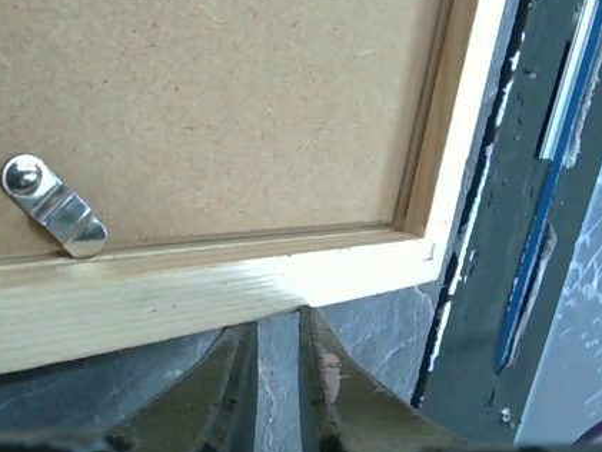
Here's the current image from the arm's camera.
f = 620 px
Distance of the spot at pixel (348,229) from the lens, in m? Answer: roughly 0.177 meters
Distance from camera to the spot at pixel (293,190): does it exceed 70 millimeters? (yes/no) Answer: yes
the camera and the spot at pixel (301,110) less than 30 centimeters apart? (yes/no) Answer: yes
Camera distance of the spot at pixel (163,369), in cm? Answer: roughly 14.5 centimeters
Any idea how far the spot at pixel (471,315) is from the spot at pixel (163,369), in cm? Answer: roughly 15.7 centimeters
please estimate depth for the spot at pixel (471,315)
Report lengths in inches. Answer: roughly 10.3 inches
